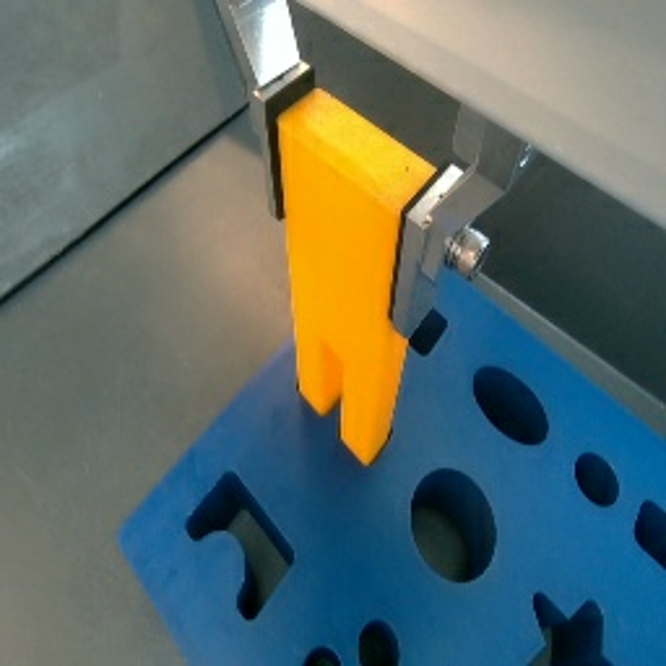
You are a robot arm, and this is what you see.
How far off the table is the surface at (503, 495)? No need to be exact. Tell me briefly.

Relative to the table, the height of the surface at (503, 495) is 0.05 metres.

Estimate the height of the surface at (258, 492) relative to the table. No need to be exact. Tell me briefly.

Measured up from the table, the surface at (258, 492) is at 0.05 metres.

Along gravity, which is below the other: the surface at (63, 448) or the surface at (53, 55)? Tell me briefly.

Of the surface at (63, 448) and the surface at (53, 55), the surface at (63, 448) is lower.

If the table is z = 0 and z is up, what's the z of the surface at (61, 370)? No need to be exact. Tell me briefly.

Measured up from the table, the surface at (61, 370) is at 0.00 metres.

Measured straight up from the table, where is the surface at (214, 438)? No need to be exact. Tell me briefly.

Relative to the table, the height of the surface at (214, 438) is 0.05 metres.

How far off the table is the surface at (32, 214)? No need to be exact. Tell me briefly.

Measured up from the table, the surface at (32, 214) is at 0.02 metres.

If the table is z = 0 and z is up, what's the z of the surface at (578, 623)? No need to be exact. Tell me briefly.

Measured up from the table, the surface at (578, 623) is at 0.03 metres.

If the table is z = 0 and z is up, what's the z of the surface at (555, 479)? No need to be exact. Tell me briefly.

The surface at (555, 479) is 0.05 metres above the table.

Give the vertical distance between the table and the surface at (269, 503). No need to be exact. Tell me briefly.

The surface at (269, 503) is 0.05 metres above the table.

